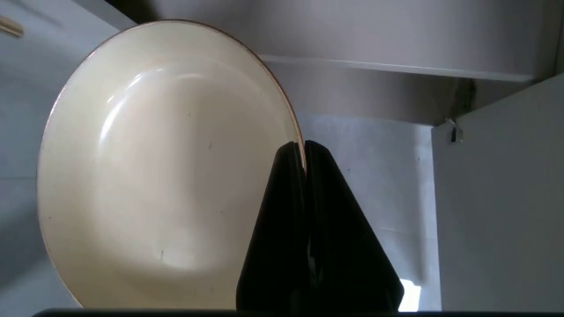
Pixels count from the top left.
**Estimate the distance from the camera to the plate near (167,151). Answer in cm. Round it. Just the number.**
17

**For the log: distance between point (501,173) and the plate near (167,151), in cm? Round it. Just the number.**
34

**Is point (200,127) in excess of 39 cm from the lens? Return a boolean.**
false

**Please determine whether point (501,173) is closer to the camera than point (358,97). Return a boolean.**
true

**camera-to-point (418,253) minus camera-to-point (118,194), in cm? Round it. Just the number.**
52

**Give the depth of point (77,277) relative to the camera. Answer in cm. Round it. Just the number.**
15

